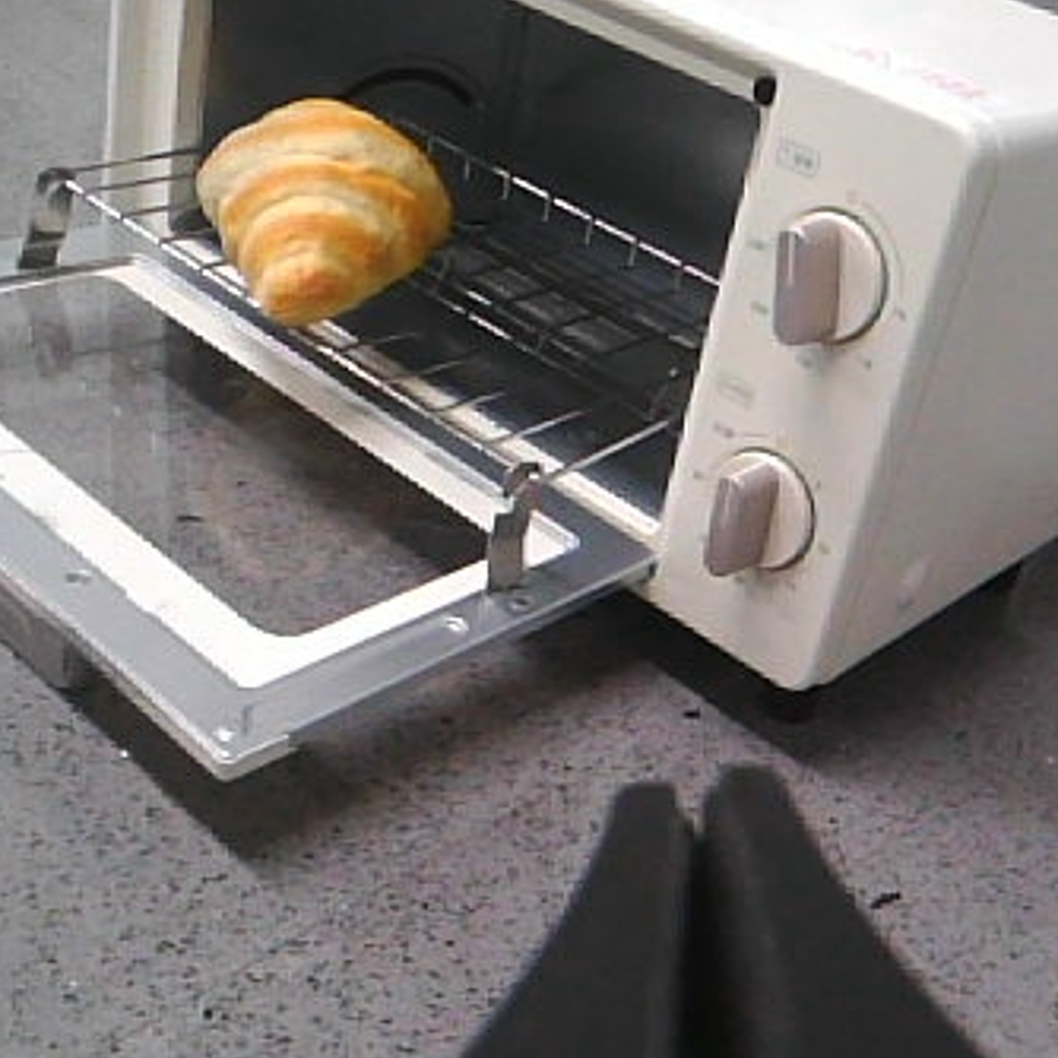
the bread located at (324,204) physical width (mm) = 75
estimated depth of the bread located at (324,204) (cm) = 50.5
